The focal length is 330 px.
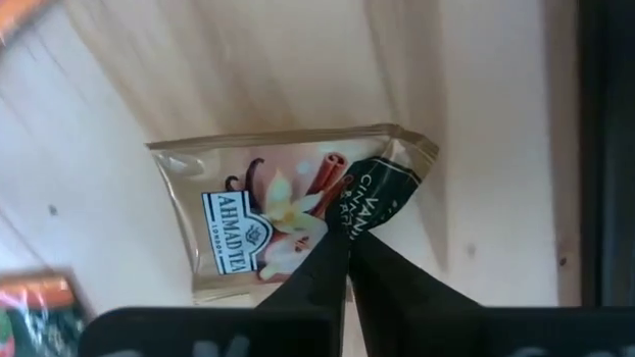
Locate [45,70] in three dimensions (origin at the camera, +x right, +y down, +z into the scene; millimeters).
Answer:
(-66, -26, 80)

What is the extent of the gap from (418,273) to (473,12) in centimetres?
6.2

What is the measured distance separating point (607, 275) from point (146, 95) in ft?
0.490

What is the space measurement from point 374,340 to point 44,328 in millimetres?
119

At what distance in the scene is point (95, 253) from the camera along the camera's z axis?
105 millimetres

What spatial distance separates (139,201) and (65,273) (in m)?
0.041

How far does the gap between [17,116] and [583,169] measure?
156mm

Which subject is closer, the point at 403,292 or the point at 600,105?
the point at 403,292

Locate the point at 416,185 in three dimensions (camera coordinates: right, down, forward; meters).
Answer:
(0.028, 0.002, 0.093)

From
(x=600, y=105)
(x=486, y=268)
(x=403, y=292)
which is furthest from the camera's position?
(x=486, y=268)

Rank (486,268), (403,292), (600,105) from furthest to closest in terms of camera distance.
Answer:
(486,268), (600,105), (403,292)

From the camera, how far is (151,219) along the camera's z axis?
0.329 feet

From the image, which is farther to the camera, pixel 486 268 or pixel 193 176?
pixel 486 268

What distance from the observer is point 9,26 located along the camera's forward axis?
0.248ft

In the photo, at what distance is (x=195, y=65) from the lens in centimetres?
8.1

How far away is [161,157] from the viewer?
0.299ft

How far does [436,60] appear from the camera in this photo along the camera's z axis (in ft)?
0.271

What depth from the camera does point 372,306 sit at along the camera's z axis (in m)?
0.077

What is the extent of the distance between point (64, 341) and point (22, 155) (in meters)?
0.074

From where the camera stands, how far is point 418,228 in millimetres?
105

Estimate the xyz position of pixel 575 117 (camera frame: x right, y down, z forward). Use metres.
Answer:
(0.070, -0.017, 0.090)

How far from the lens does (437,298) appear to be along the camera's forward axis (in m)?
0.062
